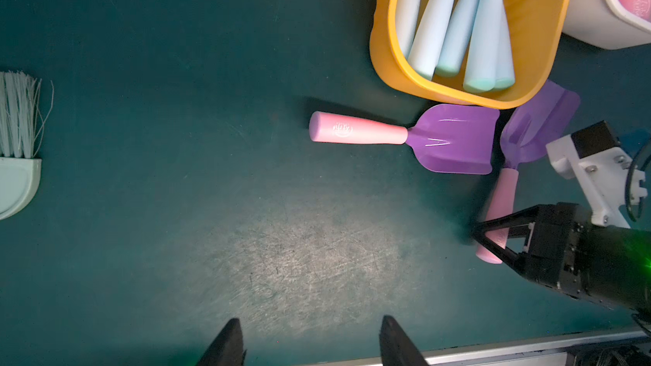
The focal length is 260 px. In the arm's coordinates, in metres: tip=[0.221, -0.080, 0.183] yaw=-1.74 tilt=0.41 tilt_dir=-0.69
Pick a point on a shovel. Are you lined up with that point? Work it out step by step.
Shovel: at (451, 135)
Where the gripper would land: (276, 198)
Error right in the image: about 0.190 m
Error up in the image: about 0.059 m
Image right, in the arm's axes = (cos(yaw), sin(yaw)) = (cos(-1.74), sin(-1.74)) = (-0.168, -0.986)
Image up, in the arm's axes = (-sin(yaw), cos(yaw)) = (0.986, -0.168)
Move = error right * image right + error up * image up = 0.190 * (-0.168, -0.986) + 0.059 * (0.986, -0.168) = (0.026, -0.197) m
Target = tip + move = (0.221, -0.080) + (0.026, -0.197) = (0.247, -0.277) m
Distance to move = sqrt(0.026^2 + (-0.197)^2) = 0.199 m
Lined up (within 0.02 m)? 0.199 >= 0.02, so no
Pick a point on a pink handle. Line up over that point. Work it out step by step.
Pink handle: at (330, 127)
Where the gripper would land: (276, 198)
Error right in the image: about 0.047 m
Error up in the image: about 0.066 m
Image right, in the arm's axes = (cos(yaw), sin(yaw)) = (cos(-1.74), sin(-1.74)) = (-0.168, -0.986)
Image up, in the arm's axes = (-sin(yaw), cos(yaw)) = (0.986, -0.168)
Move = error right * image right + error up * image up = 0.047 * (-0.168, -0.986) + 0.066 * (0.986, -0.168) = (0.057, -0.057) m
Target = tip + move = (0.221, -0.080) + (0.057, -0.057) = (0.278, -0.137) m
Distance to move = sqrt(0.057^2 + (-0.057)^2) = 0.081 m
Lined up to begin with (within 0.02 m)? 0.081 >= 0.02, so no
